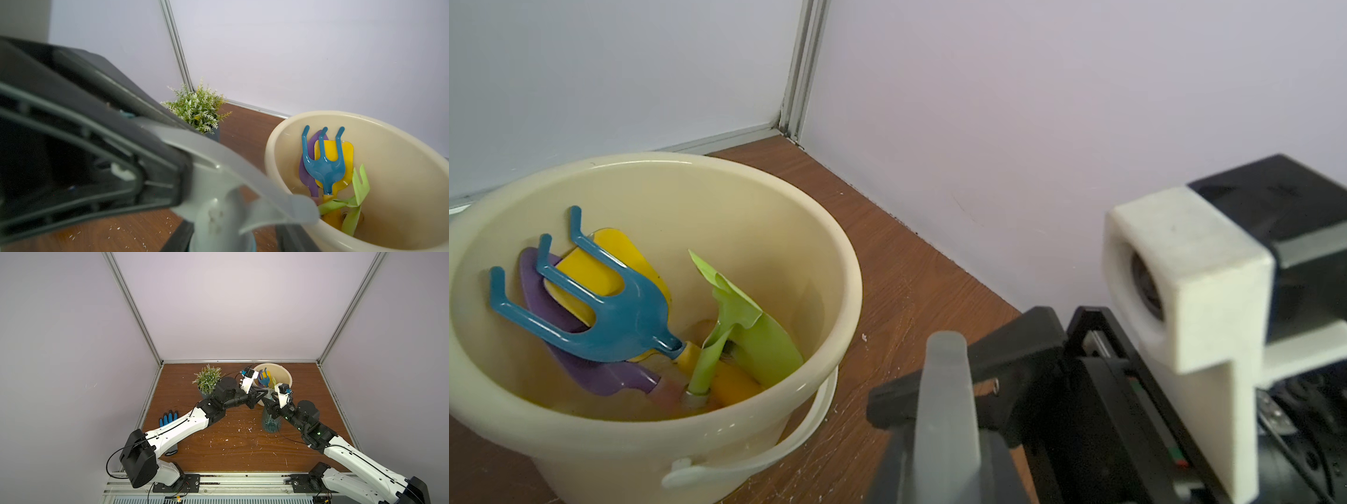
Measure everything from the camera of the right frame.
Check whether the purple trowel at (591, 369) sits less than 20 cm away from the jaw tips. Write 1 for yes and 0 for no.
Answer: 0
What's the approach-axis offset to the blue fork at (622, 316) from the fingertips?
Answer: 5.8 in.
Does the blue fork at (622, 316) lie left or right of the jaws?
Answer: Left.
